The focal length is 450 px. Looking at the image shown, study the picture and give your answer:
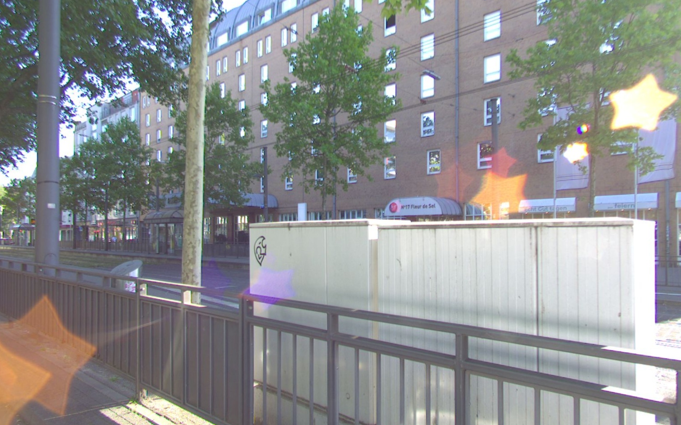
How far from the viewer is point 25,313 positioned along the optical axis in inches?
225

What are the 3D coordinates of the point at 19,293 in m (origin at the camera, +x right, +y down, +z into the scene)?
(-4.39, 1.08, 6.00)

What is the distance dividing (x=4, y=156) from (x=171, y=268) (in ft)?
87.2

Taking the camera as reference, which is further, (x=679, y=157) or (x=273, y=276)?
(x=679, y=157)

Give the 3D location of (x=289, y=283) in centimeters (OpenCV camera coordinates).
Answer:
(-180, 243, 1561)

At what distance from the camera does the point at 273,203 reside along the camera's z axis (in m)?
43.7

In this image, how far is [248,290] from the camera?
1344 cm

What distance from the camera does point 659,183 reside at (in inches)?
934

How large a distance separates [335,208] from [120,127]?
19.7 meters

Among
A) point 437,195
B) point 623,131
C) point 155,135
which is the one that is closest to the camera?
point 623,131

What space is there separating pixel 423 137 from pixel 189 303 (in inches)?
1051

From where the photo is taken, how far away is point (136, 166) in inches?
1567

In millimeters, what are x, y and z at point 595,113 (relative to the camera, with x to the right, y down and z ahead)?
(7708, -2906, 13888)

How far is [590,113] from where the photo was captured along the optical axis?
13218 millimetres

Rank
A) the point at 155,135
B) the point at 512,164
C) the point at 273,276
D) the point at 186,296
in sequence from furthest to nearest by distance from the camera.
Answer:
the point at 155,135, the point at 512,164, the point at 273,276, the point at 186,296

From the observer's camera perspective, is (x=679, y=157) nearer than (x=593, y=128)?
No

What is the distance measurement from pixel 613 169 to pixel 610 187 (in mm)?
993

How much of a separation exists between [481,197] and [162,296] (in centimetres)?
2415

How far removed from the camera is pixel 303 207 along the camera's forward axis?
1624 inches

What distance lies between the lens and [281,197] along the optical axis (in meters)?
43.7

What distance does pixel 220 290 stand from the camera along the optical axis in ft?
43.8

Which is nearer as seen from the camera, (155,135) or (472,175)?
(472,175)

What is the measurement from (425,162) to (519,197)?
729 cm
